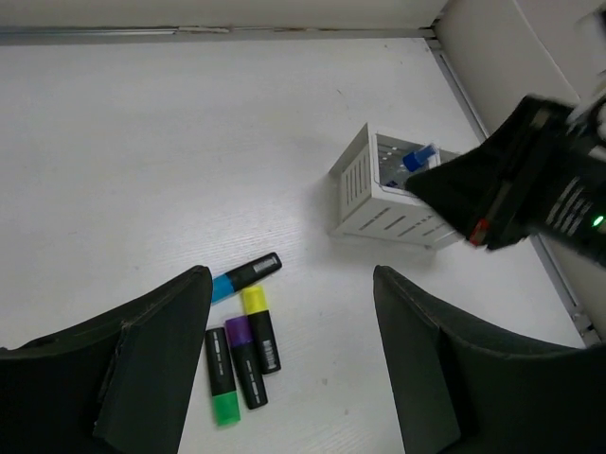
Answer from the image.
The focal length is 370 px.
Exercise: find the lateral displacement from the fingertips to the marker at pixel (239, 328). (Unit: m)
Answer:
0.072 m left
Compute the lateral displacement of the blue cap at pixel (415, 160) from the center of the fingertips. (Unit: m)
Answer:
0.147 m right
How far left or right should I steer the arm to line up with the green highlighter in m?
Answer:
0.087 m left
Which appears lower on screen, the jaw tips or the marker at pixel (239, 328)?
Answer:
the marker at pixel (239, 328)
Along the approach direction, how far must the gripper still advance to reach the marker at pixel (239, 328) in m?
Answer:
0.104 m
